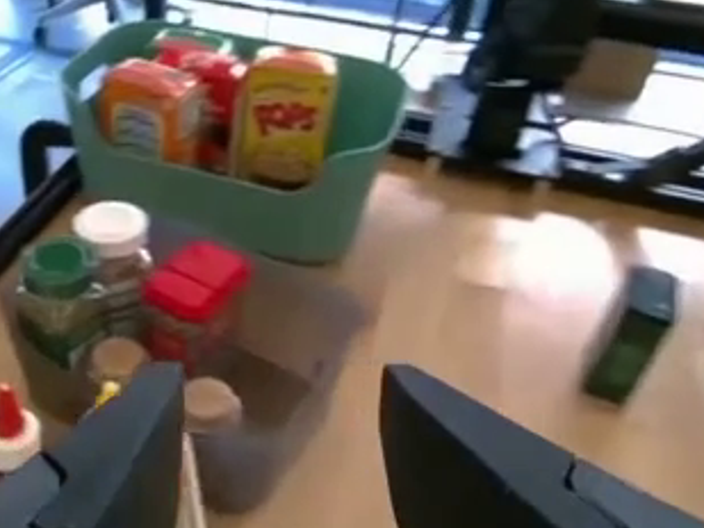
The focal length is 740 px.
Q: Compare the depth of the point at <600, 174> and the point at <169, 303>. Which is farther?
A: the point at <600, 174>
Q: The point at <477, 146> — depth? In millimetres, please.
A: 787 millimeters
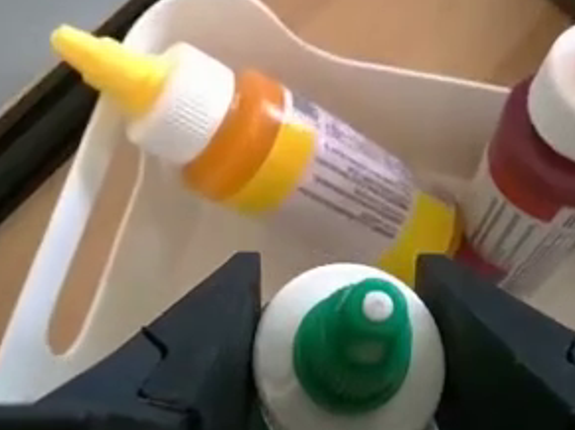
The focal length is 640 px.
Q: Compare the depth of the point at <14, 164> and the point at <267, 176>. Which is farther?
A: the point at <14, 164>
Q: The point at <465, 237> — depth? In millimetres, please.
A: 189 millimeters
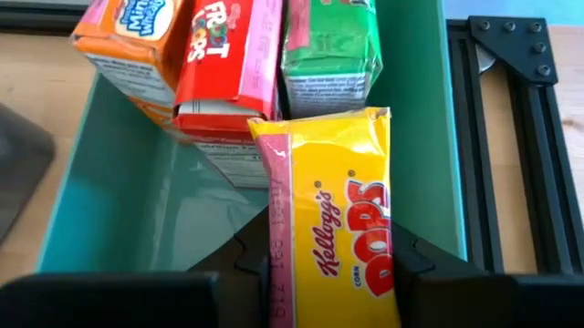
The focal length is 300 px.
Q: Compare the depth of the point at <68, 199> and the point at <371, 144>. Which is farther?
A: the point at <68, 199>
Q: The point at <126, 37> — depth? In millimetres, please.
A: 122 millimeters
